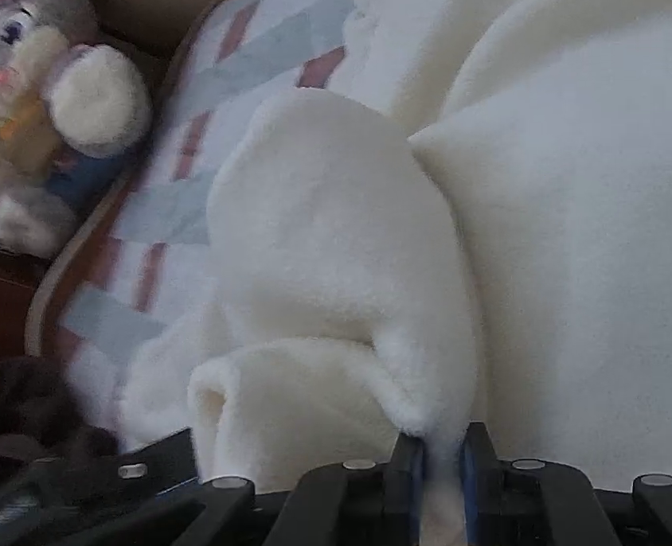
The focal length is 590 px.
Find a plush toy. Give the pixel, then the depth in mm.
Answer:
(50, 88), 654 mm

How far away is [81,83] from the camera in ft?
2.006

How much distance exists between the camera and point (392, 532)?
0.091m

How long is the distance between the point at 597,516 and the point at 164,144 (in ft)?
2.040

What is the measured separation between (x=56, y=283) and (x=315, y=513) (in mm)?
702

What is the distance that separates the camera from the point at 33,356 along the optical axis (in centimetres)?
63.1

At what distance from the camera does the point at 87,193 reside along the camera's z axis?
2.394 feet

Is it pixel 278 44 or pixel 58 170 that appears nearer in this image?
pixel 278 44

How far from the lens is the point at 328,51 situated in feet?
1.227

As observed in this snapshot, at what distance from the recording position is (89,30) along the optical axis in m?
0.708

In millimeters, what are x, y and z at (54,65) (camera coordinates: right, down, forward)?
(-364, -259, 666)

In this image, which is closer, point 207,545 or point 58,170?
point 207,545

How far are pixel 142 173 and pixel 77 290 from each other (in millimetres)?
163

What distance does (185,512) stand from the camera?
8.4 centimetres

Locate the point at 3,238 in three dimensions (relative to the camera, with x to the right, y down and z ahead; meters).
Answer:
(-0.451, -0.050, 0.717)

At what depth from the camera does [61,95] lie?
62.3cm

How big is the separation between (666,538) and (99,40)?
2.764 feet

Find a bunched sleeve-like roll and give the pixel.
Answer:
(337,247)

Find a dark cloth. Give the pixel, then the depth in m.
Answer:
(18,407), 0.573 m
